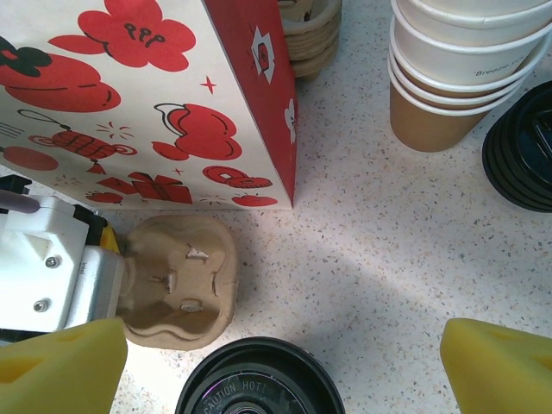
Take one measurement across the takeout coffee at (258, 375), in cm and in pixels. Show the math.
True span ≈ 7.2 cm
Edges: (191, 375), (327, 375)
Span in pixels = 327 - 191 = 136 px
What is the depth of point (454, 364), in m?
0.09
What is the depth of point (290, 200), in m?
0.29
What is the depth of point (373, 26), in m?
0.35
